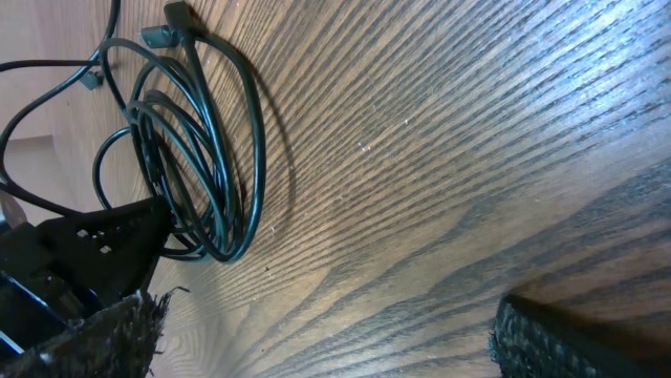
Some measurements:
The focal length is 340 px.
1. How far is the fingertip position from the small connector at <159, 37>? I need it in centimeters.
About 17.3 cm from the small connector at <159, 37>.
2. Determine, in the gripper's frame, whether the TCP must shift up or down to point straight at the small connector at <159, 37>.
Move up.
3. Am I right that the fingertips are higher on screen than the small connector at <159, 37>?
No.
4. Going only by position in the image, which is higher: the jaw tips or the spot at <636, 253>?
The spot at <636, 253> is higher in the image.
